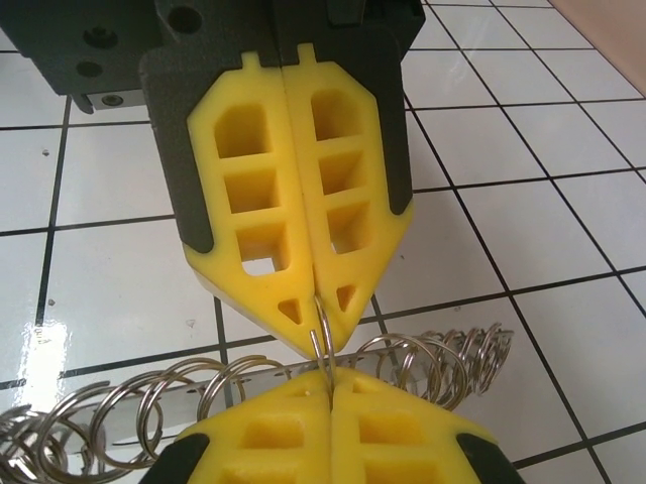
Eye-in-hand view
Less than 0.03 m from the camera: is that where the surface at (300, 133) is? No.
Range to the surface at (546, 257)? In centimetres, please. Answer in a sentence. The surface at (546, 257) is at a depth of 30.8 cm.
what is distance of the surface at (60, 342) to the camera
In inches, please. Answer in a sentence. Looking through the camera, the surface at (60, 342) is about 8.8 in away.
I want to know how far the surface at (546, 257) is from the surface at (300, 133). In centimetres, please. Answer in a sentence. The actual distance between the surface at (546, 257) and the surface at (300, 133) is close to 29.0 cm.
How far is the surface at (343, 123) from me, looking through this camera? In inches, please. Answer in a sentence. The depth of the surface at (343, 123) is 3.6 in.
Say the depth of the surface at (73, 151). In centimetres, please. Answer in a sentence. The distance between the lens and the surface at (73, 151) is 29.7 cm.
